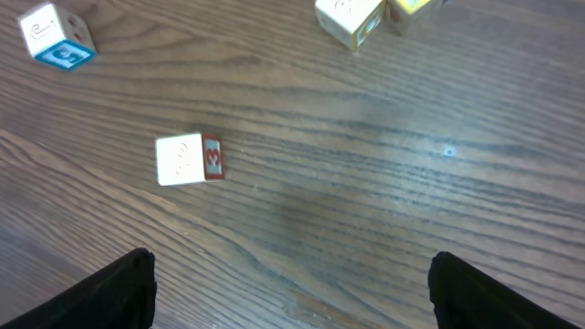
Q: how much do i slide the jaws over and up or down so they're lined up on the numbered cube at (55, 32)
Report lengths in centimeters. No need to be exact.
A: 17 left; 5 up
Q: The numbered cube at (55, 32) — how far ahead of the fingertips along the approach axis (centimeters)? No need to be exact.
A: 16
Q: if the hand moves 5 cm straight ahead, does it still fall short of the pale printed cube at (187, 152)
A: yes
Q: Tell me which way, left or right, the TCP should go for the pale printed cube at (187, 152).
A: left
